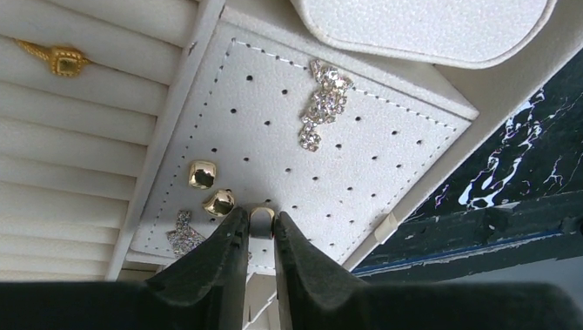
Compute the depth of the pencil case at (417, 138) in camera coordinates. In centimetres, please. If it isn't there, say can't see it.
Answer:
can't see it
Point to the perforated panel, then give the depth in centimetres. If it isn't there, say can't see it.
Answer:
(356, 177), 14.6 centimeters
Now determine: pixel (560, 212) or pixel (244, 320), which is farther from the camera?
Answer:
Pixel (560, 212).
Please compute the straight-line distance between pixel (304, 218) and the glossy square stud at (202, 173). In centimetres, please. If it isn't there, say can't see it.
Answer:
5.0 centimeters.
